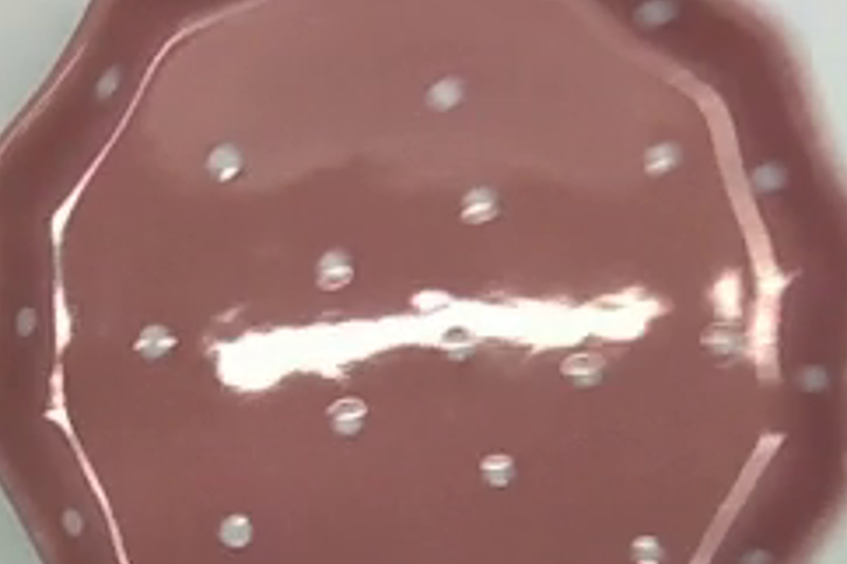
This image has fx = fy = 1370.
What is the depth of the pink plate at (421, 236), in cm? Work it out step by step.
Physical size ≈ 18.9 cm
Edge pixels: (24, 523), (816, 127)
Size in the image = √((816 - 24)² + (523 - 127)²) = 885 px
Distance from the camera = focal length · physical size / size in the image = 1370 · 18.9 / 885 = 29.3 cm
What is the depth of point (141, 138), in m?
0.279
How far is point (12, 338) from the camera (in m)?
0.274
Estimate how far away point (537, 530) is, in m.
0.301
